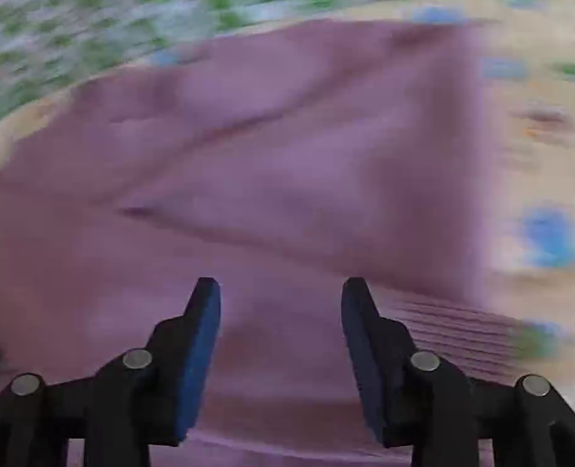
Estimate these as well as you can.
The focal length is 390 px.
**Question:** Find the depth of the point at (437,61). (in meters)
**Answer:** 0.194 m

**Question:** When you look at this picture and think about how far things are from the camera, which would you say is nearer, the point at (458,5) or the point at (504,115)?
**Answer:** The point at (504,115)

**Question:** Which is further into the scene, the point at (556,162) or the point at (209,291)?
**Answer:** The point at (556,162)

